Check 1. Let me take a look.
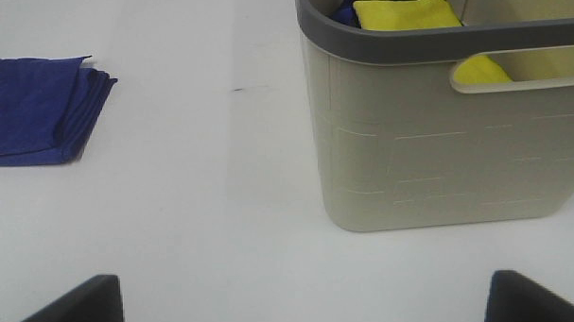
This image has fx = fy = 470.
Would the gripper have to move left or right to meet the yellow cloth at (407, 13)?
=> right
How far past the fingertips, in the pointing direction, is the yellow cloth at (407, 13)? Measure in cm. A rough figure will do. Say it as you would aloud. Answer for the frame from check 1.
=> forty-two centimetres
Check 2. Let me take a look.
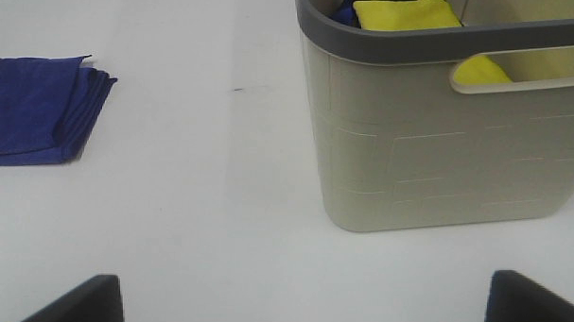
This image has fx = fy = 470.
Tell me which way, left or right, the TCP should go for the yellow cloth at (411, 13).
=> right
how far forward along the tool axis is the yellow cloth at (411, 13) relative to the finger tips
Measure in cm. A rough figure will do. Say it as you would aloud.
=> forty-two centimetres
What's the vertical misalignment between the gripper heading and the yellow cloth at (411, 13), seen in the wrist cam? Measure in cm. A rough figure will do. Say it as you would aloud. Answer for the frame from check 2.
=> six centimetres up
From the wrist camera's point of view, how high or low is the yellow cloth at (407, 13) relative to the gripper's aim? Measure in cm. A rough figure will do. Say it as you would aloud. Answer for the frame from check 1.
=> six centimetres up
